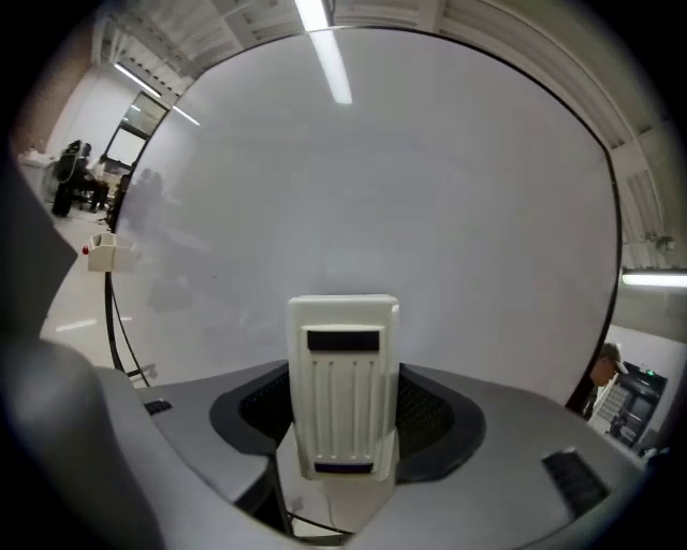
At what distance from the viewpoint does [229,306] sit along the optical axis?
11.0 cm

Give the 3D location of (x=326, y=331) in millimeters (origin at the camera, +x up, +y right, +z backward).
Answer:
(-27, -9, -73)

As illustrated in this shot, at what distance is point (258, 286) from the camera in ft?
0.343

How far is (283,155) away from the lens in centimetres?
10.7

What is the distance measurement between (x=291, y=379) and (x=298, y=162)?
0.142 m

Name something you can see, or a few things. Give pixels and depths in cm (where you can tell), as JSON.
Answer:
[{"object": "eraser", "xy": [344, 388], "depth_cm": 6.8}, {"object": "board", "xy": [408, 194]}]

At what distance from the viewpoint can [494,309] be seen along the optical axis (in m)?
0.083

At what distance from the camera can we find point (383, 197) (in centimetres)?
9.8

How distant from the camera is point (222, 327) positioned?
0.364ft

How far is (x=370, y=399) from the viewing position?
67 mm

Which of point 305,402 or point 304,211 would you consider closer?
point 305,402

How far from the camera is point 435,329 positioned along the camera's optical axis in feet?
0.292

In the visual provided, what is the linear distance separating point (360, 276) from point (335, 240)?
28mm

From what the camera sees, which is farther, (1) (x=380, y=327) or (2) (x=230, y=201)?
(2) (x=230, y=201)

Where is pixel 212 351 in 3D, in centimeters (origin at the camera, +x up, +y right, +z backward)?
(-7.0, -12.0, -11.4)

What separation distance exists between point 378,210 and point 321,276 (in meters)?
0.056

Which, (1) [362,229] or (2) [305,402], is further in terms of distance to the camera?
(1) [362,229]

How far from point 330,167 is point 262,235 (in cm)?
6.9
